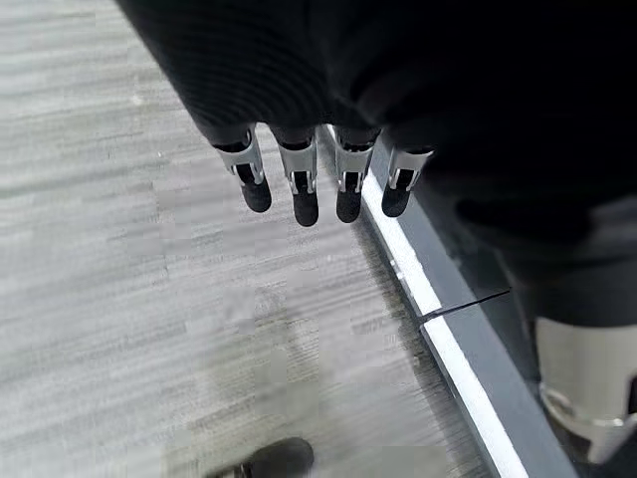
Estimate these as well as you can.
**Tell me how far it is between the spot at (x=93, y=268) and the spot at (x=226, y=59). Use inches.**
roughly 24.2 inches

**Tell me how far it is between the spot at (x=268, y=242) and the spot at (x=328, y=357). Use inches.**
roughly 9.5 inches

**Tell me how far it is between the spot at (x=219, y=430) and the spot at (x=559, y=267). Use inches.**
roughly 20.3 inches

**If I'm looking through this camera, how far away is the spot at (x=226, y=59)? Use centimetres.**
I'd say 6.4 centimetres.

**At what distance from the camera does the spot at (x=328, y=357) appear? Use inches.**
The camera is 20.7 inches from the spot at (x=328, y=357).

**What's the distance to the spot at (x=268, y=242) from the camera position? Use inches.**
Roughly 23.7 inches.

